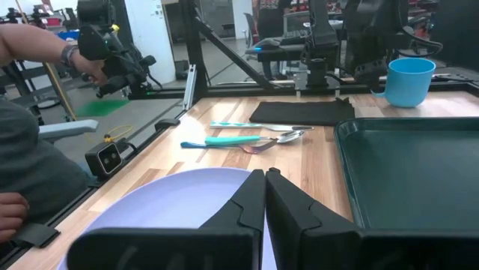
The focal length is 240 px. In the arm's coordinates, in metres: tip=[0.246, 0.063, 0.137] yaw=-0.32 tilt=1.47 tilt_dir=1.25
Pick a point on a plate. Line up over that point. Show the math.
Plate: at (175, 202)
Going straight down, the gripper lands: below the picture
Error right in the picture: about -0.109 m
Error up in the picture: about 0.171 m
Picture right, in the arm's axes = (cos(yaw), sin(yaw)) = (cos(-0.32), sin(-0.32)) = (0.949, -0.315)
Picture up, in the arm's axes = (-sin(yaw), cos(yaw)) = (0.315, 0.949)
Move = error right * picture right + error up * picture up = -0.109 * (0.949, -0.315) + 0.171 * (0.315, 0.949) = (-0.050, 0.197) m
New position = tip + move = (0.246, 0.063) + (-0.050, 0.197) = (0.196, 0.260) m
Length of the move = sqrt((-0.050)^2 + 0.197^2) = 0.203 m
Lined up already (within 0.02 m)? 0.203 >= 0.02, so no
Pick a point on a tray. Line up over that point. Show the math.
Tray: at (409, 157)
Going straight down, the gripper lands: below the picture
Error right in the picture: about 0.254 m
Error up in the picture: about 0.245 m
Picture right, in the arm's axes = (cos(yaw), sin(yaw)) = (cos(-0.32), sin(-0.32)) = (0.949, -0.315)
Picture up, in the arm's axes = (-sin(yaw), cos(yaw)) = (0.315, 0.949)
Move = error right * picture right + error up * picture up = 0.254 * (0.949, -0.315) + 0.245 * (0.315, 0.949) = (0.318, 0.152) m
New position = tip + move = (0.246, 0.063) + (0.318, 0.152) = (0.564, 0.215) m
Length of the move = sqrt(0.318^2 + 0.152^2) = 0.352 m
Lined up already (within 0.02 m)? 0.352 >= 0.02, so no
